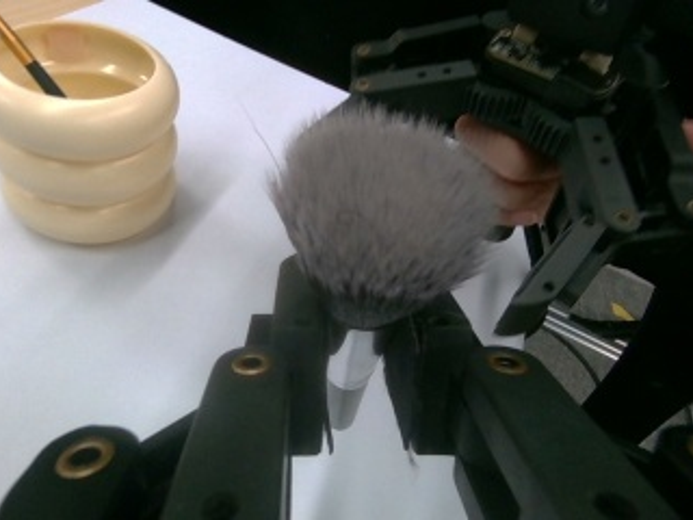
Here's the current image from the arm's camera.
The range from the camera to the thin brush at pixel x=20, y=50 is 22.8 centimeters.
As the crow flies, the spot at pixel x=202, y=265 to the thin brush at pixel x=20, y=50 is 15.1 centimeters.
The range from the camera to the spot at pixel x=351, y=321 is 8.8 centimeters.
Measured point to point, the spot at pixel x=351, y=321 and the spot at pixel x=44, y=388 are 20.4 centimeters apart.
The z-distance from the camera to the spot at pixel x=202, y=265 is 29.5 centimeters.
